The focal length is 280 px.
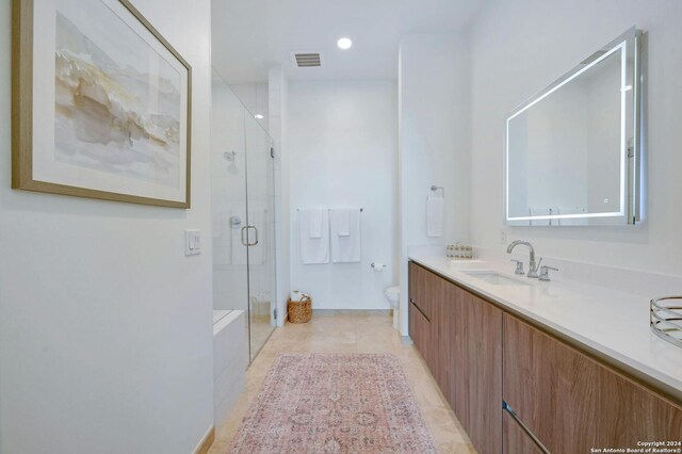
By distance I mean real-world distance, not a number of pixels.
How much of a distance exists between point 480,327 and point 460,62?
2.36 meters

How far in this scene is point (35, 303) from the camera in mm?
619

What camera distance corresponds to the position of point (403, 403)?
1.66m

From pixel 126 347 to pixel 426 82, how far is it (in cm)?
274

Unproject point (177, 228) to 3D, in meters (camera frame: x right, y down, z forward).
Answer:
(-0.65, 0.01, 1.12)

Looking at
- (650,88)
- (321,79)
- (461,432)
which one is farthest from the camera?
(321,79)

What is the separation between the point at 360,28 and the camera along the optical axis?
2.40 metres

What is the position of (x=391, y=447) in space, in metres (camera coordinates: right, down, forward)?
(0.24, 1.05, 1.34)

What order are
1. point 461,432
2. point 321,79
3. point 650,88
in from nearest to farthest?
1. point 650,88
2. point 461,432
3. point 321,79

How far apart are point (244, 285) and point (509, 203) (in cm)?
199

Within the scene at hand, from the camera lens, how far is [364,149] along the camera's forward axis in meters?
3.30

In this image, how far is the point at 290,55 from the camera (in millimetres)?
2779

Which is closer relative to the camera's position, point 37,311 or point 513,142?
point 37,311

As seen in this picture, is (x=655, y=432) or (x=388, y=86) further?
(x=388, y=86)

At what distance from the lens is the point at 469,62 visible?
2.48 metres

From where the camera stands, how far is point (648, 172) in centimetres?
102

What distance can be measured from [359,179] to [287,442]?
256 cm

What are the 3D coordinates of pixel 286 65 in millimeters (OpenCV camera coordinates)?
(-574, -1690, 2947)

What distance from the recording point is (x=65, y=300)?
681mm

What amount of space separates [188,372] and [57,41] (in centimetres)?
116

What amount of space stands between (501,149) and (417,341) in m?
1.56

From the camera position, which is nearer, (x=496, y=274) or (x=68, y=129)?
(x=68, y=129)

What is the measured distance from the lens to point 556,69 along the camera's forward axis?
1.47m
